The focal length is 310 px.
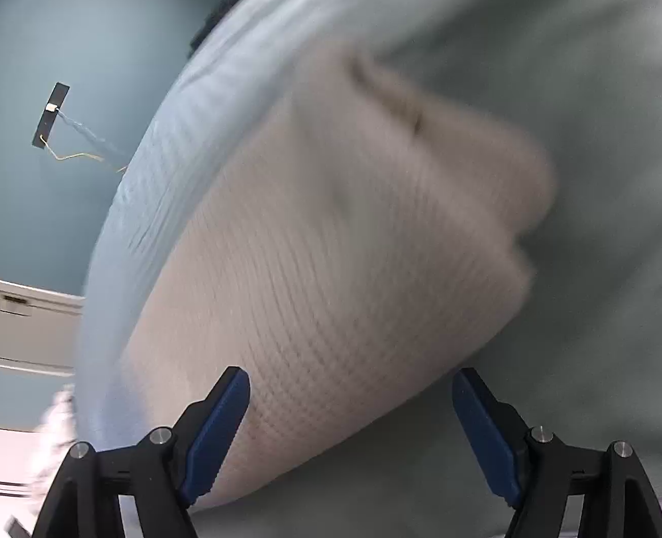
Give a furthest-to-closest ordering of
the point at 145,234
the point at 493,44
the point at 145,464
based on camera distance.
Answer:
1. the point at 145,234
2. the point at 493,44
3. the point at 145,464

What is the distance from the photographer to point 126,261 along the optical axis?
1.502 ft

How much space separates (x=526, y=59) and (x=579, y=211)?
0.105 meters

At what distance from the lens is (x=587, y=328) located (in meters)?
0.095

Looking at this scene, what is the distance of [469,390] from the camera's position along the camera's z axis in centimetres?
8.8

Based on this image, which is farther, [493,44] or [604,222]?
[493,44]

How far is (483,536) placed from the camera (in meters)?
0.093

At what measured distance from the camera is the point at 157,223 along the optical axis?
0.378 m

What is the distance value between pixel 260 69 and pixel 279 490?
0.382 meters

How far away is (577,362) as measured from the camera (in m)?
0.095

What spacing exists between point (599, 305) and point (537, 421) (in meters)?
0.056

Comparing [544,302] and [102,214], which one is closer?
[544,302]

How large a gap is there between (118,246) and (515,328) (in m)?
0.657

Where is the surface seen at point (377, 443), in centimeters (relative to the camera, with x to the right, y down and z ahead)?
(2.3, 8.8, 14.0)

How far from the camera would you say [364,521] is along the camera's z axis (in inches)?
5.12

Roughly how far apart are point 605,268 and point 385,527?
6.60 inches

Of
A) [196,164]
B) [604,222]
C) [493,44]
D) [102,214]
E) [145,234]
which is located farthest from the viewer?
[102,214]

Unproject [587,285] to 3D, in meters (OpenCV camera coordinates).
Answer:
(0.108, 0.004, 0.099)

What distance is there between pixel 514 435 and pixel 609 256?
9.1cm

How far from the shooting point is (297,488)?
0.529 ft

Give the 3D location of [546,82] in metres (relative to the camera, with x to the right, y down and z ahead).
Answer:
(0.118, -0.109, 0.121)

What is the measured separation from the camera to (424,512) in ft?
0.374

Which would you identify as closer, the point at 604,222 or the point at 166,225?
the point at 604,222
